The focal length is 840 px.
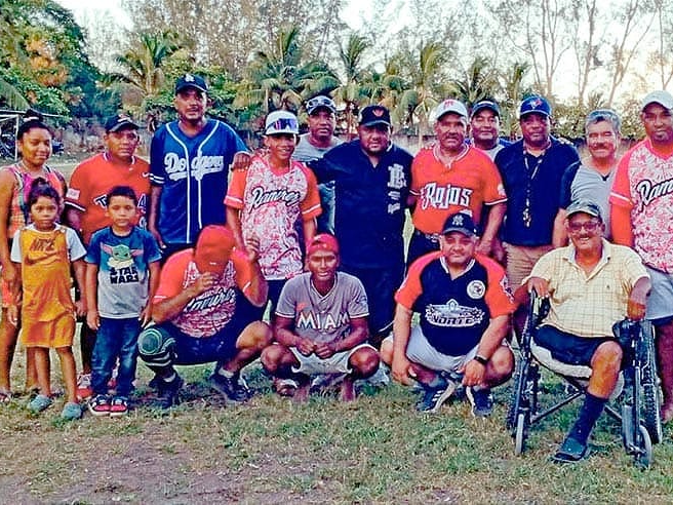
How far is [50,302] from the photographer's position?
5.38 meters

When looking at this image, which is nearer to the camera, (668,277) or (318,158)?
(668,277)

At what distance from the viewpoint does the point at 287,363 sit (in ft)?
18.1

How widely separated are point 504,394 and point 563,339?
3.92 feet

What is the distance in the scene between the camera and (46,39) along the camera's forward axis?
43.6 m

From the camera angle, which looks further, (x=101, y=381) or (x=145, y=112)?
(x=145, y=112)

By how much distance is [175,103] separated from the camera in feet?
19.0

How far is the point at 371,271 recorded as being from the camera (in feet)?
19.0

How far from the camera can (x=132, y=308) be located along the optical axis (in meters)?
5.37

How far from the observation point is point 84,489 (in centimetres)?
423

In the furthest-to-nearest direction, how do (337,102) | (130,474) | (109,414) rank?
1. (337,102)
2. (109,414)
3. (130,474)

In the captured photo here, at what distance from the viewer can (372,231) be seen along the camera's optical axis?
5.70 m

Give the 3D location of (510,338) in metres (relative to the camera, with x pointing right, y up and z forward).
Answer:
(1.17, -0.58, 5.60)

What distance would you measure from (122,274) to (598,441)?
3046mm

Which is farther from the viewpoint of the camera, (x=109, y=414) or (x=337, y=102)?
(x=337, y=102)

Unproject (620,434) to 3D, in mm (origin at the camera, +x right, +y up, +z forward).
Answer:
(1654, -1062, 4840)

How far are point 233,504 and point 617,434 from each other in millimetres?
2288

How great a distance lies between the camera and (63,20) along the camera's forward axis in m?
47.1

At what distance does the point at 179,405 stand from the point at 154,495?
138 centimetres

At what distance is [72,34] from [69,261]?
148ft

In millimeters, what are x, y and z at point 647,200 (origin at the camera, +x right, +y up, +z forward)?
(1799, 299, 4793)

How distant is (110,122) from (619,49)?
39227 mm

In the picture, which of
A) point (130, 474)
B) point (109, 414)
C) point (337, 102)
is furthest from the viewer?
point (337, 102)
